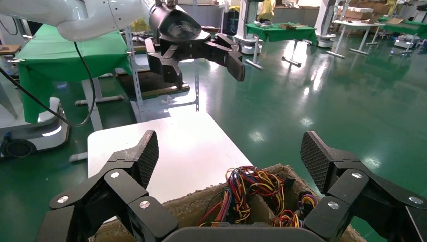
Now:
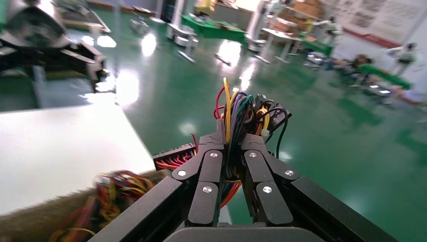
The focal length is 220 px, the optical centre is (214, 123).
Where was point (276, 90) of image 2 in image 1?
[355, 86]
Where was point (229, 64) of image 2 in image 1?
[299, 64]
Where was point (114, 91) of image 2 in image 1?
[197, 102]
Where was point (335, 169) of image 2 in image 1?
out of view
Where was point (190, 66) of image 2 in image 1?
[258, 73]
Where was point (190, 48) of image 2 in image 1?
[256, 55]
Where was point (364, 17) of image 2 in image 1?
out of view
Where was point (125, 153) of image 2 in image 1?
[222, 156]
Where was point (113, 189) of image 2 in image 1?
[243, 184]
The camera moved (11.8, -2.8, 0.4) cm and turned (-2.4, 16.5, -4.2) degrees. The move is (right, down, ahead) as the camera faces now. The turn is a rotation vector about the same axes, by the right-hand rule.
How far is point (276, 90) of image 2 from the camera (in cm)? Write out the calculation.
In image 1: (355, 86)
Lens distortion: small
With the camera's turn undone = (355, 86) rotated by (2.4, -16.5, 4.2) degrees = (281, 89)
Disparity in x = 281 - 276 = 5 px, too small to triangulate
Estimated depth: about 345.3 cm
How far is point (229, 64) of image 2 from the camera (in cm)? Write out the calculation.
In image 1: (299, 64)
Lens distortion: small
With the camera's turn undone = (299, 64) rotated by (2.4, -16.5, 4.2) degrees = (236, 62)
Disparity in x = 236 - 229 = 7 px, too small to triangulate
Estimated depth: about 380.1 cm
